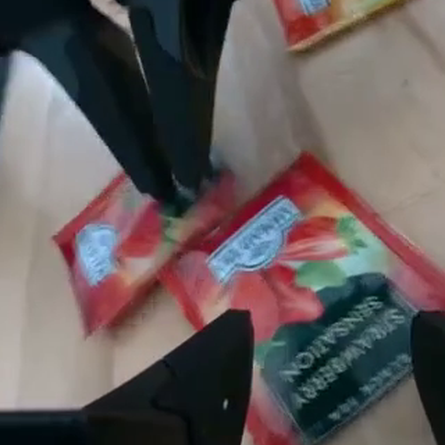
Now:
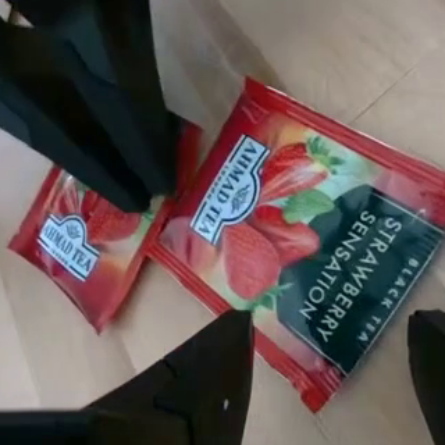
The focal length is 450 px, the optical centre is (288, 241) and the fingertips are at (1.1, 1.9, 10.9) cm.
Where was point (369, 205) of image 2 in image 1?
[379, 291]
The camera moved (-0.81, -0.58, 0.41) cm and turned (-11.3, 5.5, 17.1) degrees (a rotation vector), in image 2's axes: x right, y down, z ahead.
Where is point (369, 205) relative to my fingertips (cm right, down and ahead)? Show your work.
Match in image 1: (379, 291)
Lens distortion: small
With the camera's turn undone = (379, 291) rotated by (11.3, -5.5, -17.1) degrees = (333, 181)
Shift in x = 333 - 369 = -36 px
Pixels from centre = 333 - 288 = 45 px
Depth = (focal length * move right - pixels from centre * move ahead) / shift = (450 * (-0.81) - 45 * 0.41) / (-36) = (-364.5 - 18.45) / (-36) = -382.95 / (-36) = 10.6 cm
Right of the camera = (x - centre x) * depth / focal length = (369 - 288) * 10.6 / 450 = 1.9 cm
Down from the camera = (y - centre y) * depth / focal length = (205 - 241) * 10.6 / 450 = -0.8 cm
Offset = (right, down, depth) - fingertips = (1.9, -0.8, 10.6) - (1.1, 1.9, 10.9) = (0.8, -2.7, -0.3) cm
Between the fingers? no
